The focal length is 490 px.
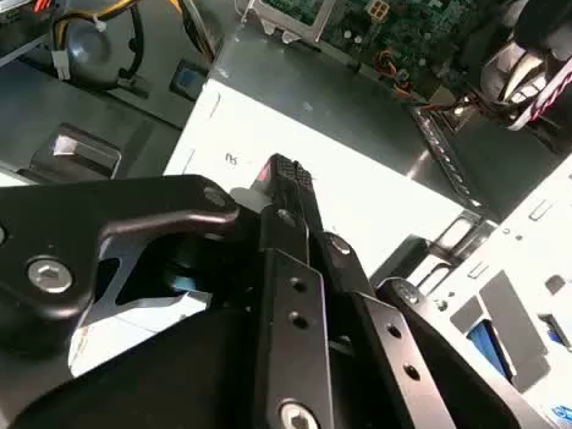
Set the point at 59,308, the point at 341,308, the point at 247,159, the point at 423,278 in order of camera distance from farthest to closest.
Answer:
the point at 423,278 > the point at 247,159 > the point at 341,308 > the point at 59,308

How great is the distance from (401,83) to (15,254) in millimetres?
299

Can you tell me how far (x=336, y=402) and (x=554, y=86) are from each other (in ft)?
0.53

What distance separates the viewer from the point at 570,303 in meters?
0.45

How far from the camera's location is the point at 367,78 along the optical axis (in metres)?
0.33

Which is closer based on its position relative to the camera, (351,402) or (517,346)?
(351,402)

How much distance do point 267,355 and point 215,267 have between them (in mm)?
46

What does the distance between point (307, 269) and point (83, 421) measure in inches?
2.19

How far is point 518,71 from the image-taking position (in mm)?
233

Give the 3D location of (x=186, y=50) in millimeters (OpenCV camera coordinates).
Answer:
(-69, -113, 329)

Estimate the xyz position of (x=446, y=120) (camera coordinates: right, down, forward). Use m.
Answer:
(0.106, -0.062, 0.327)

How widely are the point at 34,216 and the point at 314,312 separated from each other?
0.171ft

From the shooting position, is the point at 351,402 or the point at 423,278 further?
the point at 423,278

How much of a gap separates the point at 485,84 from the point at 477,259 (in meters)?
0.09

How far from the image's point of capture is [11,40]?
0.871ft

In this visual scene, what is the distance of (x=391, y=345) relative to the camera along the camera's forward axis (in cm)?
9.1

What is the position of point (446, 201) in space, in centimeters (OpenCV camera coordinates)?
(7.2, -0.6, 22.3)

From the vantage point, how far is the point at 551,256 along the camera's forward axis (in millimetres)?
430

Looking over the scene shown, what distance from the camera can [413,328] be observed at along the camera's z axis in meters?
0.11

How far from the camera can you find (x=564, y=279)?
1.447ft

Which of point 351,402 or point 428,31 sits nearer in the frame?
point 351,402

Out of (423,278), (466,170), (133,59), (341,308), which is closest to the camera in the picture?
(341,308)

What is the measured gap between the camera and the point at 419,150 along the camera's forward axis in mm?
262
